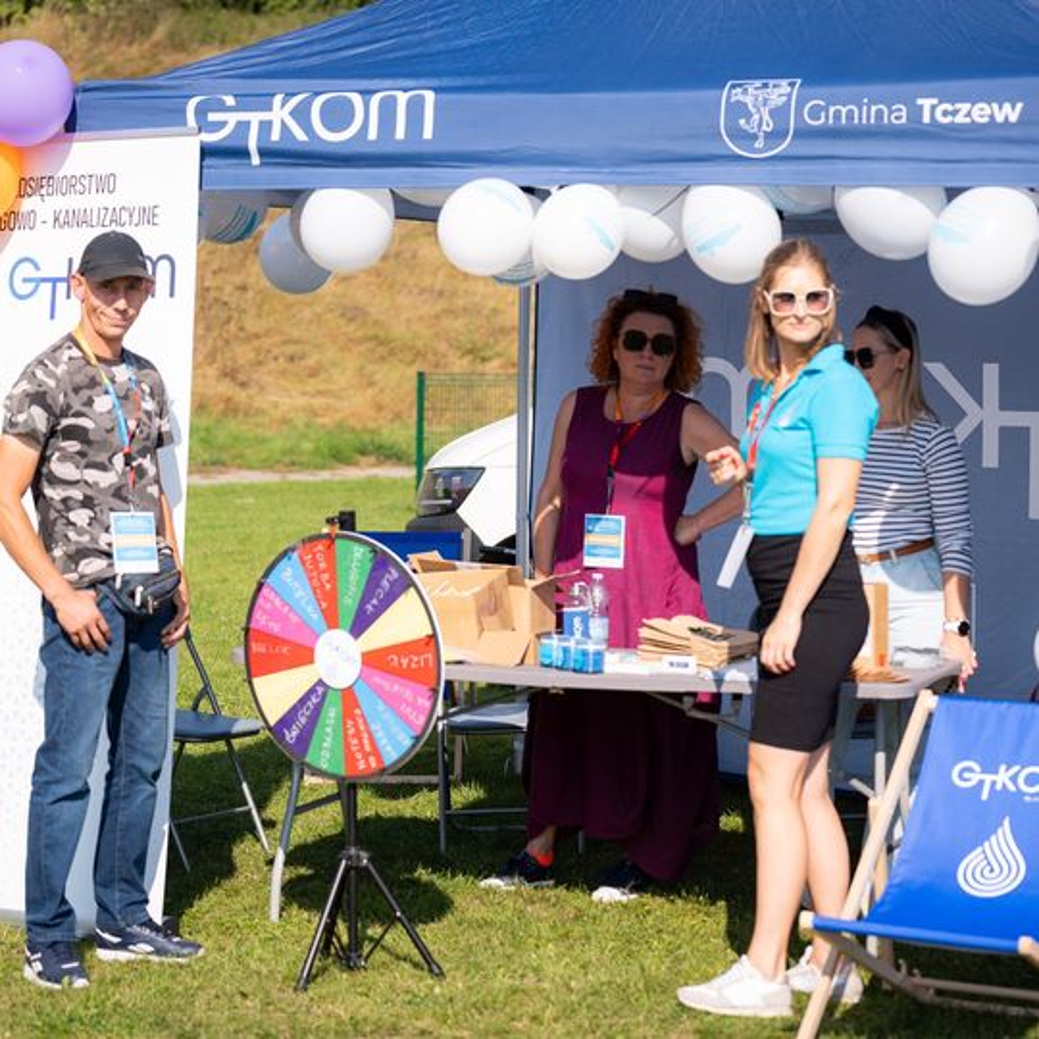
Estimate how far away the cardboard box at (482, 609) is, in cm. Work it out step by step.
Edges: (420, 584), (553, 584)
Physical span ≈ 35.0 cm
Span in the image = 553 - 420 = 133 px
Focal length ≈ 2010 px
Depth = focal length × physical span / span in the image = 2010 × 35.0 / 133 = 528.9 cm
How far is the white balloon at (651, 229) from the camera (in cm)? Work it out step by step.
Edges: (650, 186), (650, 263)
Physical span ≈ 20.9 cm
Span in the image = 263 - 186 = 77 px
Depth = focal length × physical span / span in the image = 2010 × 20.9 / 77 = 545.6 cm
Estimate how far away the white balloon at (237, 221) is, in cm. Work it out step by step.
Edges: (199, 213), (266, 213)
Physical span ≈ 21.9 cm
Span in the image = 266 - 199 = 67 px
Depth = focal length × physical span / span in the image = 2010 × 21.9 / 67 = 657.0 cm
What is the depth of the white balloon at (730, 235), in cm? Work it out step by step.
Edges: (680, 234), (782, 234)
Physical span ≈ 26.0 cm
Span in the image = 782 - 680 = 102 px
Depth = focal length × physical span / span in the image = 2010 × 26.0 / 102 = 512.4 cm
